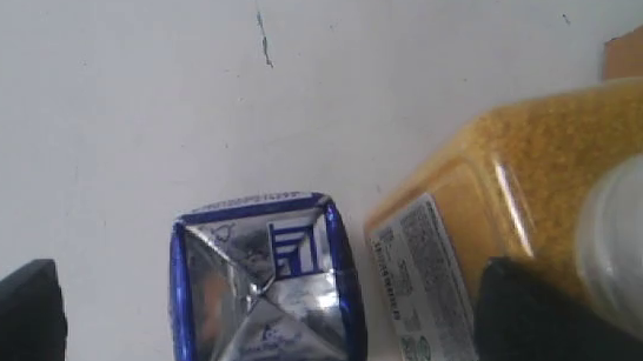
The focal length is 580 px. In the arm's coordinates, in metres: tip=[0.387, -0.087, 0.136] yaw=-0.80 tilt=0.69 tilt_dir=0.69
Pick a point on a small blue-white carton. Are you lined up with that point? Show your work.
Small blue-white carton: pixel (266, 295)
Where the gripper would land, going straight down: (263, 307)
Error right in the image ≈ 0.001 m
Error up in the image ≈ 0.003 m
Image right, in the arm's axes = (cos(yaw), sin(yaw)) = (cos(-0.80), sin(-0.80)) = (0.697, -0.717)
Image up, in the arm's axes = (-sin(yaw), cos(yaw)) = (0.717, 0.697)
Move = error right × image right + error up × image up = 0.001 × (0.697, -0.717) + 0.003 × (0.717, 0.697) = (0.003, 0.001) m
Goal = tip + move = (0.387, -0.087) + (0.003, 0.001) = (0.390, -0.086) m
Length of the move = √(0.003² + 0.001²) = 0.003 m
Lined up (within 0.02 m)? 0.003 < 0.02, so yes
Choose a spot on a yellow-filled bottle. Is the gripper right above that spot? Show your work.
Yellow-filled bottle: pixel (478, 243)
Where the gripper would land, going straight down: (263, 307)
Error right in the image ≈ 0.046 m
Error up in the image ≈ 0.013 m
Image right, in the arm's axes = (cos(yaw), sin(yaw)) = (cos(-0.80), sin(-0.80)) = (0.697, -0.717)
Image up, in the arm's axes = (-sin(yaw), cos(yaw)) = (0.717, 0.697)
Move = error right × image right + error up × image up = 0.046 × (0.697, -0.717) + 0.013 × (0.717, 0.697) = (0.041, -0.024) m
Goal = tip + move = (0.387, -0.087) + (0.041, -0.024) = (0.428, -0.111) m
Length of the move = √(0.041² + (-0.024)²) = 0.048 m
Lined up (within 0.02 m)? 0.048 ≥ 0.02, so no
